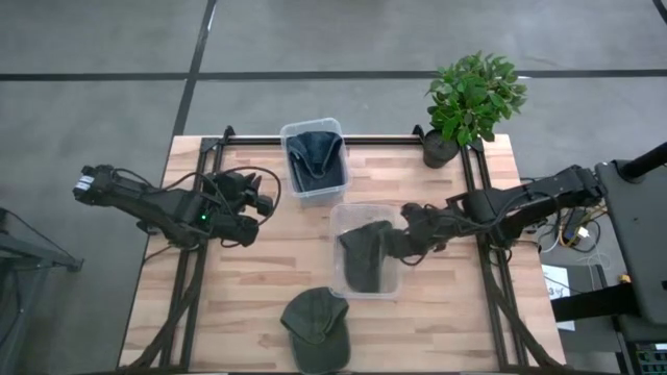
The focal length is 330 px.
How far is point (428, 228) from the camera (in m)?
0.630
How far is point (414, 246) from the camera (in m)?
0.748
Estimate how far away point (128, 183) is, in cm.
66.1
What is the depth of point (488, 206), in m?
0.633
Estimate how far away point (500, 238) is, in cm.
89.1
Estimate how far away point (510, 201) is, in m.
0.639
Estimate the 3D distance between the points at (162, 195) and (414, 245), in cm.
54.0
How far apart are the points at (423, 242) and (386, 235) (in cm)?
8.5
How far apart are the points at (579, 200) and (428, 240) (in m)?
0.308
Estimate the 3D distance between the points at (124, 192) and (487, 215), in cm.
70.5
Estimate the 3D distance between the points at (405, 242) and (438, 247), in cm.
11.9
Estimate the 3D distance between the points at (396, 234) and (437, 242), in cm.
8.8
